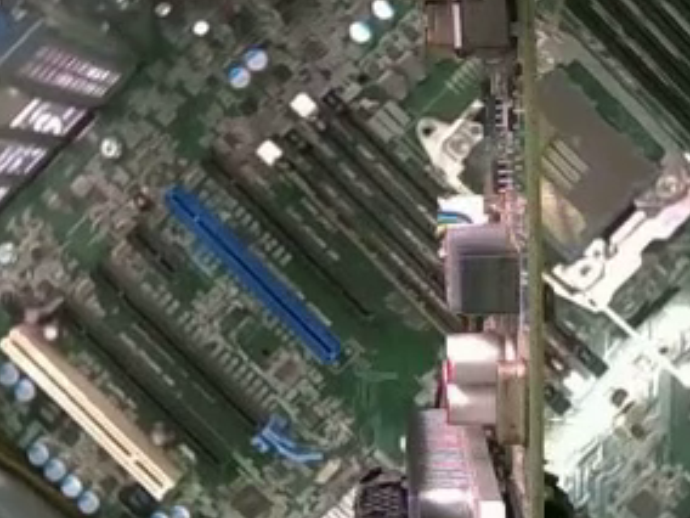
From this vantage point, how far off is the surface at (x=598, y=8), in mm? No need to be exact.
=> about 365 millimetres
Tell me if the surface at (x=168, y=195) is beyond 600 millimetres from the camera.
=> no
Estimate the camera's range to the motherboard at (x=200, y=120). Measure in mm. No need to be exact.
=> about 377 millimetres
